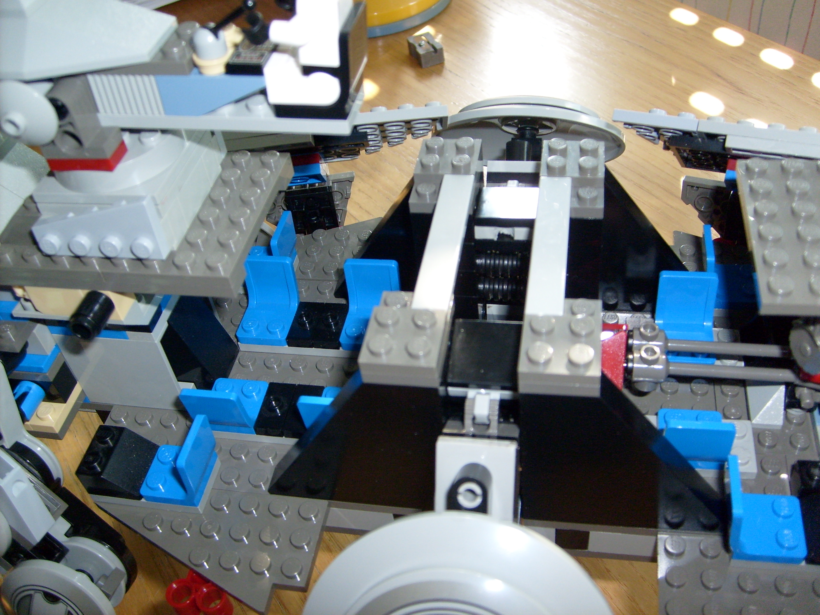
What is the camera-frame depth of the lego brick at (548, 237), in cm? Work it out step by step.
Edges: (554, 177), (543, 315)
True size across the line of sight ~ 3.2 cm
Apparent size = sqrt((554 - 543)**2 + (315 - 177)**2) = 138 px
Focal length ~ 830 px
Distance from the camera = focal length * true size / apparent size = 830 * 3.2 / 138 = 19.2 cm
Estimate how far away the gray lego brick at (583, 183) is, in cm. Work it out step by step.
Edges: (572, 140), (572, 217)
True size across the line of sight ~ 1.9 cm
Apparent size = 217 - 140 = 77 px
Distance from the camera = focal length * true size / apparent size = 830 * 1.9 / 77 = 20.5 cm
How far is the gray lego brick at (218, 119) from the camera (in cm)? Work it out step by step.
Edges: (97, 114), (351, 121)
True size across the line of sight ~ 5.2 cm
Apparent size = sqrt((351 - 97)**2 + (121 - 114)**2) = 254 px
Distance from the camera = focal length * true size / apparent size = 830 * 5.2 / 254 = 17.0 cm
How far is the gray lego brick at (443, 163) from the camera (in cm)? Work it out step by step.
Edges: (431, 137), (431, 213)
True size across the line of sight ~ 2.0 cm
Apparent size = 213 - 137 = 76 px
Distance from the camera = focal length * true size / apparent size = 830 * 2.0 / 76 = 21.8 cm
